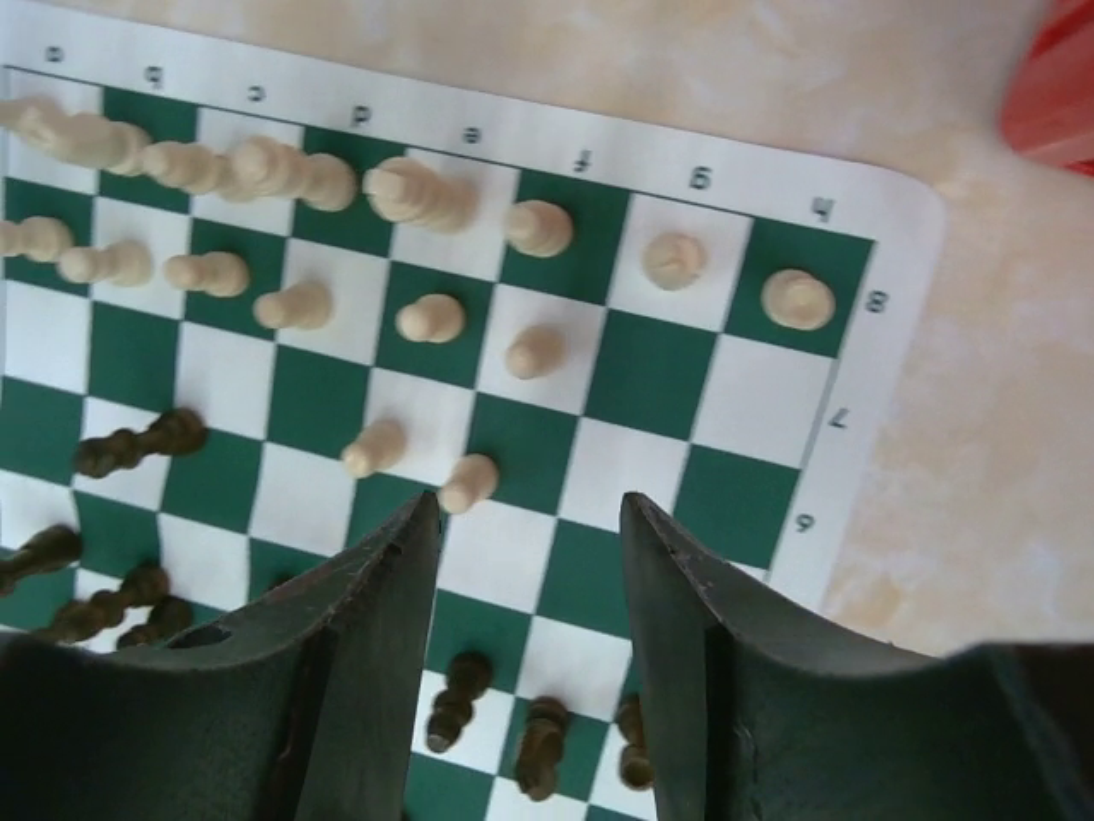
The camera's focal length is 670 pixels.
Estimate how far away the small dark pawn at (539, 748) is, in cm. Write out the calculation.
Real size ≈ 1.5 cm
Edges: (520, 745), (562, 753)
Size in the image = √((562 - 520)² + (753 - 745)²) = 43 px
Depth = focal length · real size / size in the image = 670 · 1.5 / 43 = 23.4 cm
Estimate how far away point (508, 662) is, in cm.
24.9
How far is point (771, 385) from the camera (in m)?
0.214
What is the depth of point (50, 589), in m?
0.274
